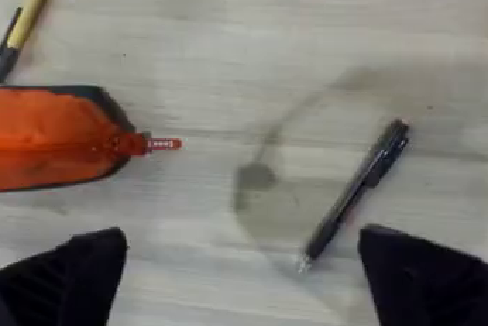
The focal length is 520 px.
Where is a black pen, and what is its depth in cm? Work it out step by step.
Location: (388, 148)
Opposite edges: (298, 268), (406, 124)
Apparent size = sqrt((406 - 298)^2 + (268 - 124)^2) = 180 px
True size: about 14.2 cm
Distance from the camera = focal length * true size / apparent size = 520 * 14.2 / 180 = 41.0 cm
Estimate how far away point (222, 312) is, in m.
0.443
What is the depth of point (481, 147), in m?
0.393
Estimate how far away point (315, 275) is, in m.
0.427
